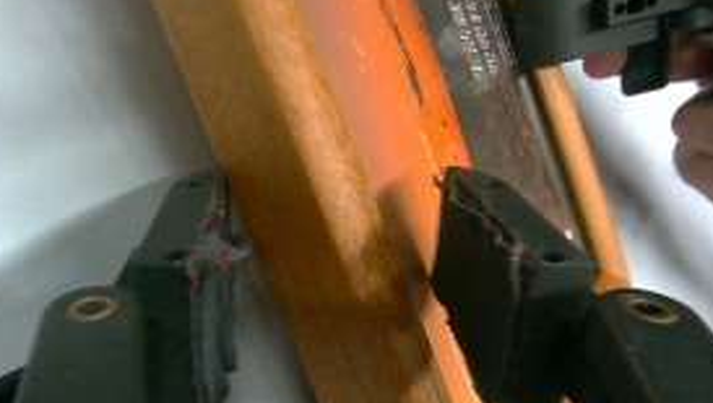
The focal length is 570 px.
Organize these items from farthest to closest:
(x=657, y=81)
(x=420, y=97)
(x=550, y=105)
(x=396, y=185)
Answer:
1. (x=657, y=81)
2. (x=550, y=105)
3. (x=420, y=97)
4. (x=396, y=185)

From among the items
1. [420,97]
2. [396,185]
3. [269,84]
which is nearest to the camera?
[269,84]

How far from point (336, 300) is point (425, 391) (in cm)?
1.9

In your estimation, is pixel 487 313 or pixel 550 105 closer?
pixel 487 313

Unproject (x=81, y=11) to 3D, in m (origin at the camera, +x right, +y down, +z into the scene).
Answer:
(-0.063, -0.044, 0.122)

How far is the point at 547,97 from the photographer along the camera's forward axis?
0.172 m

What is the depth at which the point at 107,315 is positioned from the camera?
63 mm

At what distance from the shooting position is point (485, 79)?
0.154m

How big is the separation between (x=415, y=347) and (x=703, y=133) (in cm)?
18.2

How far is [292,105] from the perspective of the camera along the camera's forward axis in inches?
2.99

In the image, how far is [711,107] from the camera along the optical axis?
0.215 m

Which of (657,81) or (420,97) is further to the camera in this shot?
(657,81)

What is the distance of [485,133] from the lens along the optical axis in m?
0.150

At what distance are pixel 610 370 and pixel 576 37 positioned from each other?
0.385 feet

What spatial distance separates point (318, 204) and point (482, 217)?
2.5 centimetres

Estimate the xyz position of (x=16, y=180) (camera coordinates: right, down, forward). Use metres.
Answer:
(-0.062, -0.004, 0.096)

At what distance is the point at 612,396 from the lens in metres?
0.066

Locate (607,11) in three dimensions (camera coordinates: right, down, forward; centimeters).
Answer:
(6.5, -5.0, 15.8)

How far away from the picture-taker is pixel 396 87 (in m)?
0.127

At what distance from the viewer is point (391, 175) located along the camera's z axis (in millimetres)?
105

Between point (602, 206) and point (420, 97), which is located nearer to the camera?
point (420, 97)

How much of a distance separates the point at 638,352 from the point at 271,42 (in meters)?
0.057

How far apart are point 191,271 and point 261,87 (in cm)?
2.7
